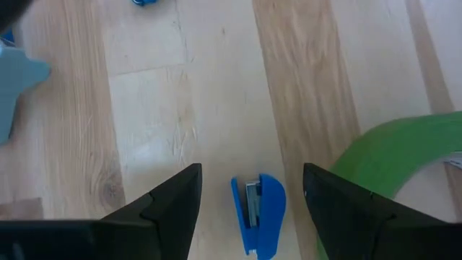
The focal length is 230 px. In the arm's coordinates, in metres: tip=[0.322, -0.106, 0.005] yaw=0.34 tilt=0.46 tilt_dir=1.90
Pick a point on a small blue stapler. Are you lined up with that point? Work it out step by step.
Small blue stapler: pixel (258, 214)
Spot straight below the gripper: (251, 171)
Error right in the picture ≈ 0.002 m
Error up in the picture ≈ -0.020 m
Picture right, in the arm's axes = (cos(yaw), sin(yaw)) = (cos(0.34), sin(0.34)) = (0.943, 0.333)
Picture up, in the arm's axes = (-sin(yaw), cos(yaw)) = (-0.333, 0.943)
Move = error right * picture right + error up * picture up = 0.002 * (0.943, 0.333) + (-0.020) * (-0.333, 0.943) = (0.009, -0.018) m
Target = tip + move = (0.322, -0.106) + (0.009, -0.018) = (0.331, -0.124) m
Distance to move = sqrt(0.009^2 + (-0.018)^2) = 0.02012 m
Lined up (within 0.02 m)? 0.02012 >= 0.02, so no
